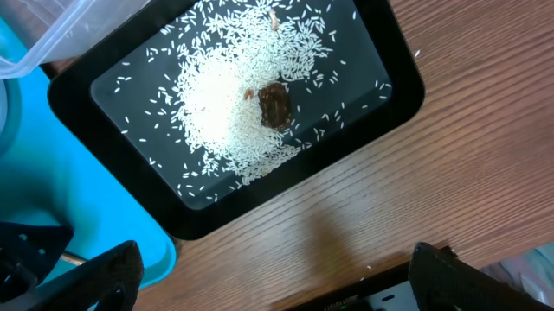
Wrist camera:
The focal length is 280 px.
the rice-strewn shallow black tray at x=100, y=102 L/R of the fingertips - left
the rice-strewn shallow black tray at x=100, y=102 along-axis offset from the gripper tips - 0.188 meters
